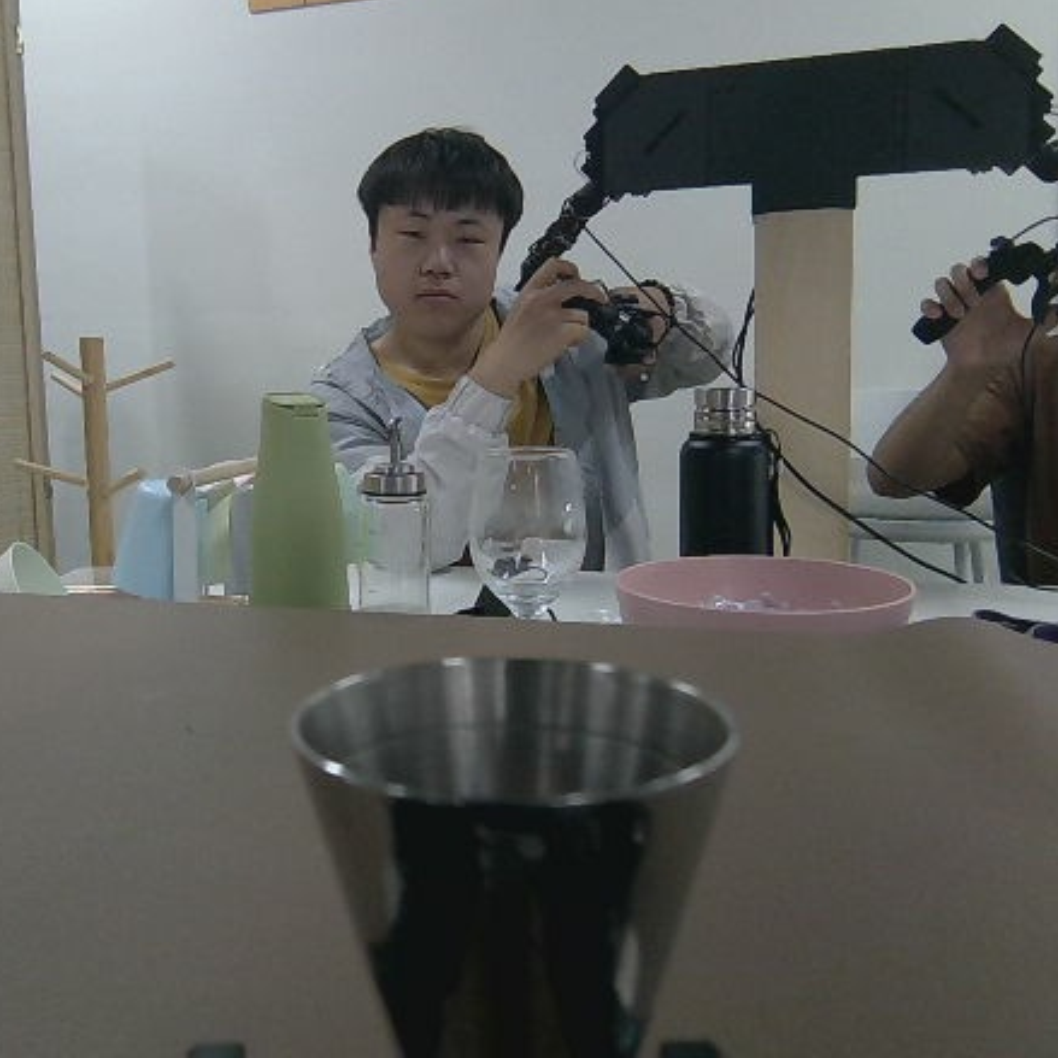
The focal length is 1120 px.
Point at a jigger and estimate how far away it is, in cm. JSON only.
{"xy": [516, 806], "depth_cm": 9.7}
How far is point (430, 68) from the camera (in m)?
2.53
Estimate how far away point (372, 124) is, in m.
2.58
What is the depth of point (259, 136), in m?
2.67
